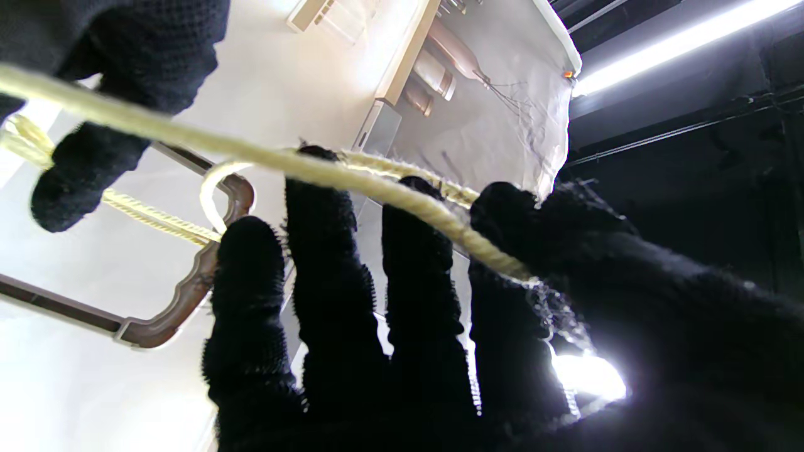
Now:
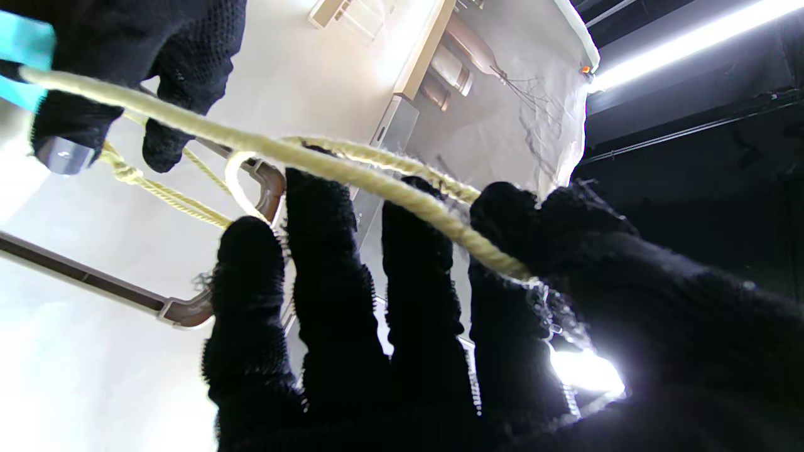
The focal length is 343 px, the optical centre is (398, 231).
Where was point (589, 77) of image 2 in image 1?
[572, 81]
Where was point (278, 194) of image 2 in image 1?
[247, 204]
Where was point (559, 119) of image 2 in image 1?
[542, 123]
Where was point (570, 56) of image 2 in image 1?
[553, 61]
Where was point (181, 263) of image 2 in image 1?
[153, 276]
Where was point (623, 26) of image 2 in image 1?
[604, 31]
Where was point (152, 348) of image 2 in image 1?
[122, 364]
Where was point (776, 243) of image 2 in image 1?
[755, 243]
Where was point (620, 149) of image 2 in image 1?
[603, 152]
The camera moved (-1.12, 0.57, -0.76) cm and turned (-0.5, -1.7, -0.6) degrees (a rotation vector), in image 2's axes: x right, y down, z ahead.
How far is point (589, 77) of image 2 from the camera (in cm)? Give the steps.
In image 1: (572, 81)
Lens distortion: small
Corrected for the turn = (572, 81) rotated by (0.5, 1.7, 0.6) degrees = (587, 77)
Shift in x = 587 - 589 = -2 px, too small to triangulate
Estimated depth ≈ 100.7 cm
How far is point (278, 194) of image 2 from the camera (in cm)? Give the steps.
In image 1: (247, 204)
Lens distortion: small
Corrected for the turn = (247, 204) rotated by (0.5, 1.7, 0.6) degrees = (259, 200)
Shift in x = 259 - 278 = -19 px
Pixels from centre = 259 - 398 = -139 px
Depth = (focal length * move right - pixels from centre * move ahead) / shift = (343 * (-1.12) - (-139) * (-0.76)) / (-19) = (-384.16 - 105.64) / (-19) = -489.8 / (-19) = 25.8 cm
